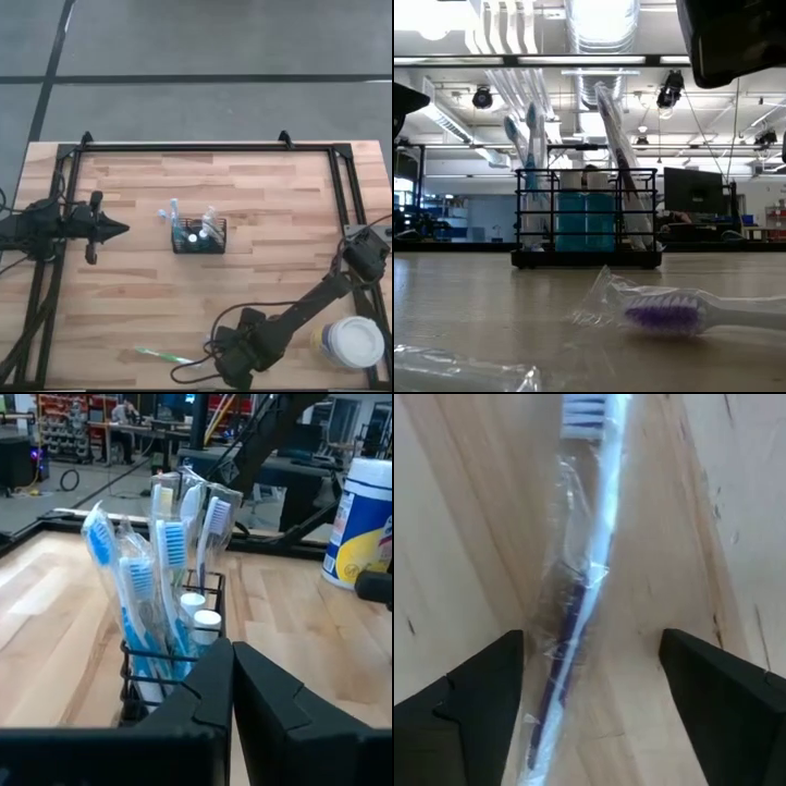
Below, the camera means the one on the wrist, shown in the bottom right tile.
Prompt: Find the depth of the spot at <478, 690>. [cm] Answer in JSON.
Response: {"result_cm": 6.7}

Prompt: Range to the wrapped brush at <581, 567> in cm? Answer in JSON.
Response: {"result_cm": 10.2}

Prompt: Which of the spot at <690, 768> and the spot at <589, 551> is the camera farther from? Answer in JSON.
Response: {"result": "spot at <690, 768>"}

